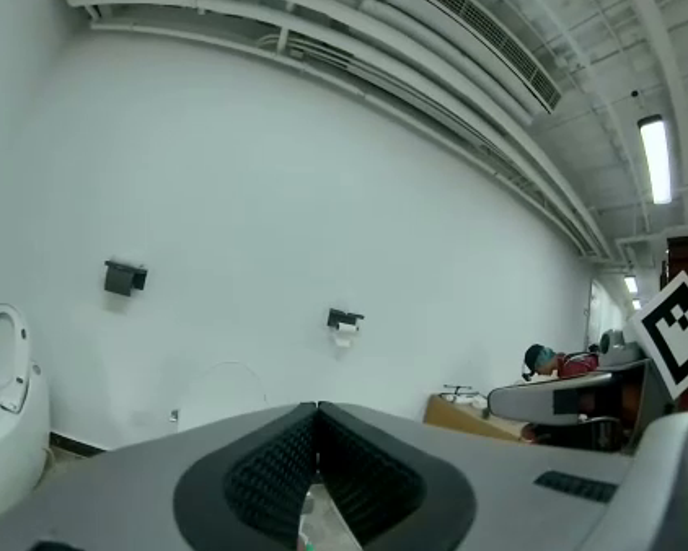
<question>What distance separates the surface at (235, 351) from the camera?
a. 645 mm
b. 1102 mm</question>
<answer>b.</answer>
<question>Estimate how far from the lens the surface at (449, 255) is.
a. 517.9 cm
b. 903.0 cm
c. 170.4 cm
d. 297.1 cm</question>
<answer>c.</answer>
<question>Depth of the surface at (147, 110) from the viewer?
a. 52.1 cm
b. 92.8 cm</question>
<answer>b.</answer>
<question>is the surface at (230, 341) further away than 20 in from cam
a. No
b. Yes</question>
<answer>b.</answer>
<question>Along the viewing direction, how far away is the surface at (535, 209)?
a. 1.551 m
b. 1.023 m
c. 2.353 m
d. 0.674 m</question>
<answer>c.</answer>
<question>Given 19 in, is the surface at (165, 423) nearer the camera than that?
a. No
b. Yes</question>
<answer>a.</answer>
